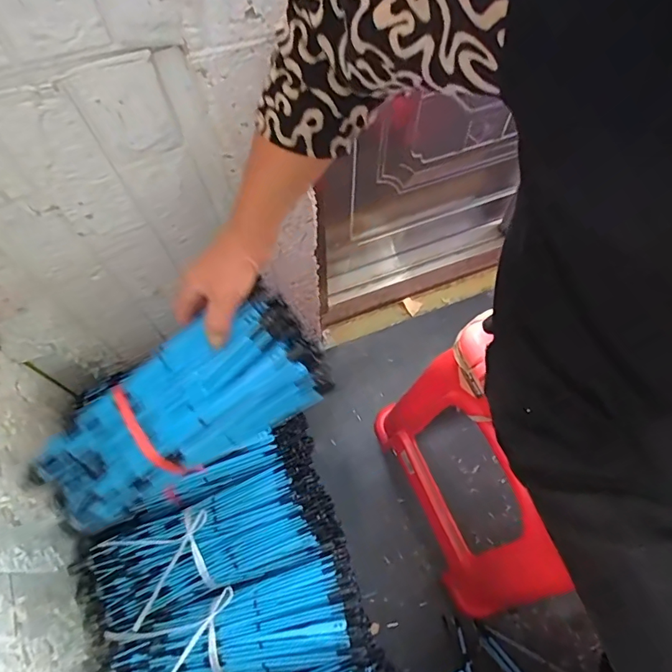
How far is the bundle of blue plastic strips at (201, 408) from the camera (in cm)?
48.1
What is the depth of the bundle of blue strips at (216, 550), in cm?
61.6
